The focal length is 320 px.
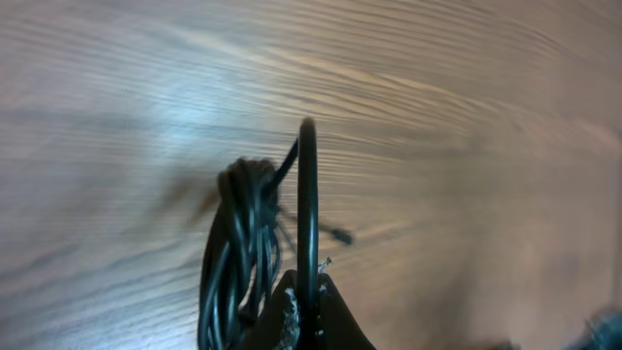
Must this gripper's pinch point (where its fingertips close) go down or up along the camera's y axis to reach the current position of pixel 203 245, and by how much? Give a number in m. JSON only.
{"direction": "down", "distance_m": 0.023}

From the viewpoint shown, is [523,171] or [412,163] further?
[523,171]

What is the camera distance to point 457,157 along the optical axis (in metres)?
0.41

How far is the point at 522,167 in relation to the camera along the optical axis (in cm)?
48.6

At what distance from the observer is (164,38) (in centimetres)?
23.5

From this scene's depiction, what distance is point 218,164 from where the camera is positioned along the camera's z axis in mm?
259

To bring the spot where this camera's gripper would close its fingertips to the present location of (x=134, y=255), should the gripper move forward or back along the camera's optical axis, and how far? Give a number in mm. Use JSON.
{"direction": "forward", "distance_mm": 139}

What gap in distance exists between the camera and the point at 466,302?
437 millimetres

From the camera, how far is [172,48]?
23.8 centimetres

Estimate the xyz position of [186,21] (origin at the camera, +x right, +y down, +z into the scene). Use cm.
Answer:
(-9.7, -11.8, 24.1)

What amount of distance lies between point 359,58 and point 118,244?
0.888 ft

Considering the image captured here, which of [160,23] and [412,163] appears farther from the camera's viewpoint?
[412,163]

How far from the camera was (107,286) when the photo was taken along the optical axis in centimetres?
22.6

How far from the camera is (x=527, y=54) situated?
0.47m

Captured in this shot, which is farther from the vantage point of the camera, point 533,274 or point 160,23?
point 533,274

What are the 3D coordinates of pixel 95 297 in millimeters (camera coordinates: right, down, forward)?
(-155, 87, 223)

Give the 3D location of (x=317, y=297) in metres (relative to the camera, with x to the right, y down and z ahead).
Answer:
(0.001, 0.031, 0.079)

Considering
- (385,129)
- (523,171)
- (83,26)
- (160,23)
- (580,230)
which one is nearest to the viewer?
(83,26)

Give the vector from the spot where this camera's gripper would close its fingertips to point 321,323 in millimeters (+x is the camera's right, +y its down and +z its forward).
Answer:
(3, -4, -32)

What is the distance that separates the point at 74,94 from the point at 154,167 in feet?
0.23

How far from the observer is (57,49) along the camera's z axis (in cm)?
20.5

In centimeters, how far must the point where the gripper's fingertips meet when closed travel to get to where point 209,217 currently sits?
18.3

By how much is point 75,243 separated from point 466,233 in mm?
429

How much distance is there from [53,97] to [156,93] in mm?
62

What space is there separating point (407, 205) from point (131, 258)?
282mm

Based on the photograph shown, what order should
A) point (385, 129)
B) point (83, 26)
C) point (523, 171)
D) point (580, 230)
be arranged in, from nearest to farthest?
point (83, 26) → point (385, 129) → point (523, 171) → point (580, 230)
